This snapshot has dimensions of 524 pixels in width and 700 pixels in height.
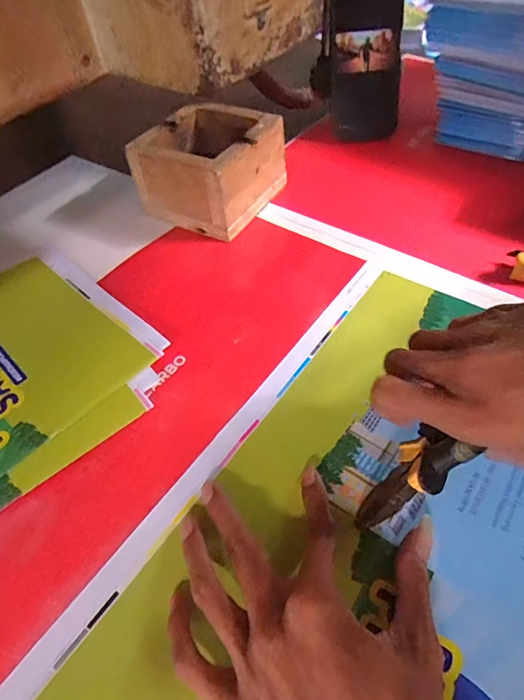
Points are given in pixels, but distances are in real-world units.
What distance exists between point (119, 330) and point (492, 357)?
287mm

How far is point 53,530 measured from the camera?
0.284 meters

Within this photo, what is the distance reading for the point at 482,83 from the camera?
1.719 feet

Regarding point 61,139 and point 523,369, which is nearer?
point 523,369

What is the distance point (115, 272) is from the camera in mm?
441

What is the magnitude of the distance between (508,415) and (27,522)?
28.8 cm

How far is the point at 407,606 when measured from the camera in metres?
0.224

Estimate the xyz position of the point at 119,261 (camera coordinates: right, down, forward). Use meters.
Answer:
(-0.147, -0.091, 0.456)

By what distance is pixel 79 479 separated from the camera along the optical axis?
301 millimetres

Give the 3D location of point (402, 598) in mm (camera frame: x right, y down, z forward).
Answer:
(72, 127, 227)

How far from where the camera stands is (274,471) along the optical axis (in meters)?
0.302

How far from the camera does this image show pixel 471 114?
514 millimetres

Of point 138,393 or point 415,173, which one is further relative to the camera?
point 415,173

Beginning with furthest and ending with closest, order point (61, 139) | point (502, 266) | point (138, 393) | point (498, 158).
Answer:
point (61, 139), point (498, 158), point (502, 266), point (138, 393)

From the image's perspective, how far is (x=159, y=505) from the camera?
0.950ft

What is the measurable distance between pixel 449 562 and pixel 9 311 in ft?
1.350

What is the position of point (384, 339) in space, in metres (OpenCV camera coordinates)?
(0.102, -0.009, 0.368)

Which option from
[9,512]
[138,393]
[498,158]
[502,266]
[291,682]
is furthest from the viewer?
[498,158]

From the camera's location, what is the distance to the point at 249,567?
0.780 ft

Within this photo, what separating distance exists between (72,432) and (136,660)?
0.151m

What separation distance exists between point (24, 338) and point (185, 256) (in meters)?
0.168

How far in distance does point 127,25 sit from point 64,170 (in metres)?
0.379
